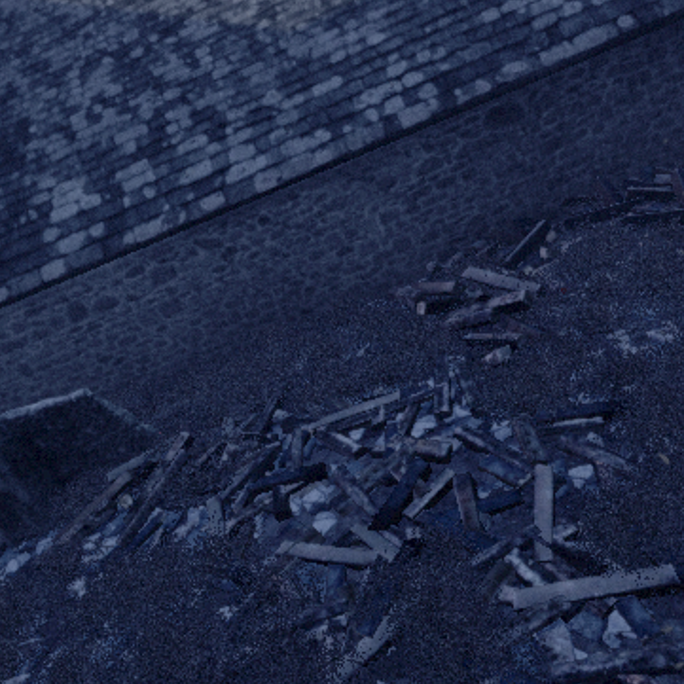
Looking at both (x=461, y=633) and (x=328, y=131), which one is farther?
(x=328, y=131)

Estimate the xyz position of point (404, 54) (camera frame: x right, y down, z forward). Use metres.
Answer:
(1.11, -4.78, 10.89)

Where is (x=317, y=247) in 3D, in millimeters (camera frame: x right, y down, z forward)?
(-410, -1663, 11499)

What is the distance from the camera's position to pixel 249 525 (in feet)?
24.9

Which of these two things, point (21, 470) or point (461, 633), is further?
point (21, 470)

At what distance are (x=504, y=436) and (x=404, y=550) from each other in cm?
212

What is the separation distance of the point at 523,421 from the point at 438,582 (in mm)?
2504

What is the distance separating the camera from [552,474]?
6.51m

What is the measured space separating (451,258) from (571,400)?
15.6ft

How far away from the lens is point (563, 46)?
1029 centimetres

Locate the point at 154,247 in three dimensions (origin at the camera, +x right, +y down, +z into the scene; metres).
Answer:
(-3.28, -1.59, 11.28)

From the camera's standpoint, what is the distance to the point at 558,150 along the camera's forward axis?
36.3ft

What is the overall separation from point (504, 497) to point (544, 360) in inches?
87.6

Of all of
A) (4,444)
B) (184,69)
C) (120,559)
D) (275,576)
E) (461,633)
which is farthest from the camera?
(184,69)

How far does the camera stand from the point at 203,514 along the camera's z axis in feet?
27.9

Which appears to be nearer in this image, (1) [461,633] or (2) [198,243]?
(1) [461,633]

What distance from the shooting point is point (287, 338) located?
11.6 metres

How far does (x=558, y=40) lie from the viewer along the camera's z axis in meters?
10.3

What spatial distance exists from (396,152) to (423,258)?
78.2 inches

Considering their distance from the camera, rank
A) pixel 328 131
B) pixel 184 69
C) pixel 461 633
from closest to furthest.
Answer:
1. pixel 461 633
2. pixel 328 131
3. pixel 184 69

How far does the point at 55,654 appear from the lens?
24.0 feet

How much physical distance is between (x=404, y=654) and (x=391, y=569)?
95 cm

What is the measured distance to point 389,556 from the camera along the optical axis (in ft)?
21.1
